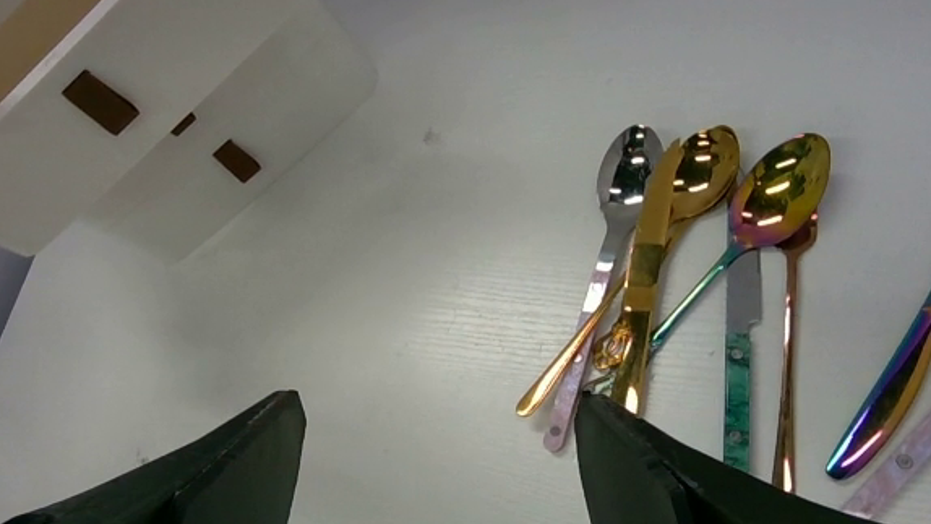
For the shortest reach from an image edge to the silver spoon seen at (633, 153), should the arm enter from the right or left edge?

right

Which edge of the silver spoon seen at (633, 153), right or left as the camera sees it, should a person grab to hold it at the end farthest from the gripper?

right

